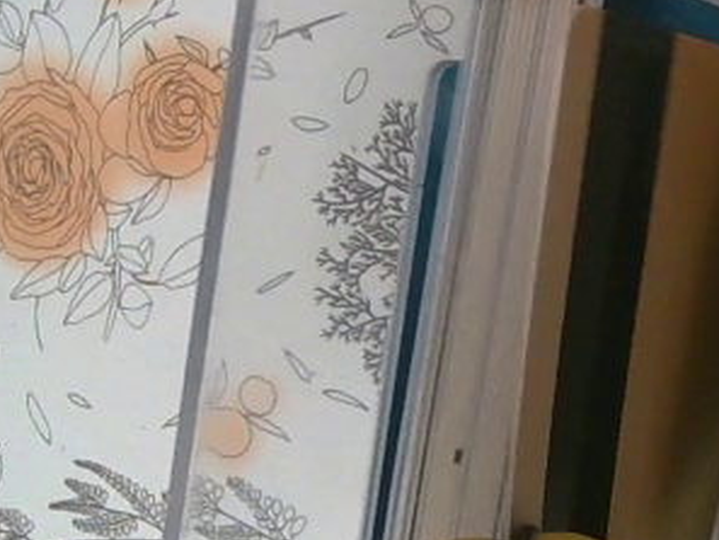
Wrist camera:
Please tell me whether the spot at pixel 466,509 or the tray at 289,294 is farther from the camera.
(A) the tray at 289,294 (B) the spot at pixel 466,509
Answer: A
